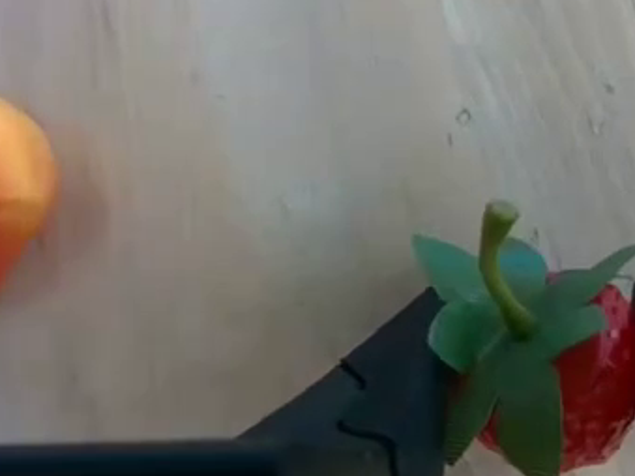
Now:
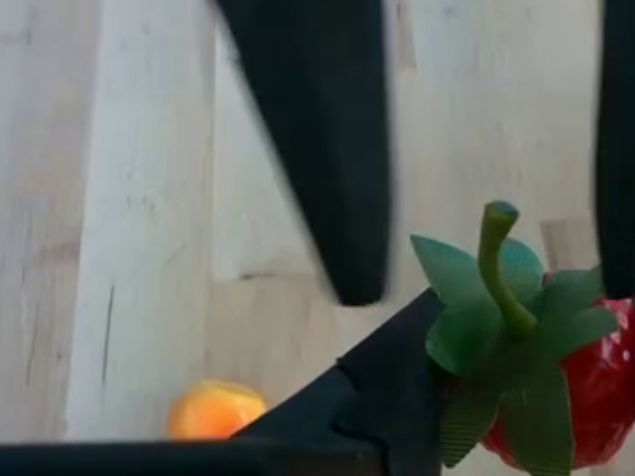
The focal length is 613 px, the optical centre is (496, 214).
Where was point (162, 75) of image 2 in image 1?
out of view
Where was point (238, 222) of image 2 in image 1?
out of view
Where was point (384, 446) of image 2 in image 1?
on the gripper
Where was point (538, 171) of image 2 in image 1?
out of view
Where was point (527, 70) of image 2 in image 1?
out of view
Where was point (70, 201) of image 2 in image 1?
out of view
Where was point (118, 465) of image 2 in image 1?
on the gripper
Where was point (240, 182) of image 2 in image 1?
out of view
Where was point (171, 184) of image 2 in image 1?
out of view
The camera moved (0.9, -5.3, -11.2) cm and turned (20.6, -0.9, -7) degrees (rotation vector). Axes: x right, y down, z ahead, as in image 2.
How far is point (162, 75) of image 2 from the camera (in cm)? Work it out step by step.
Same point in image 1: out of view, so can't triangulate
Depth by eye ≈ 25.7 cm
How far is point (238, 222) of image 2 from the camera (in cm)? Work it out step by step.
Same point in image 1: out of view, so can't triangulate
Depth by eye ≈ 23.9 cm
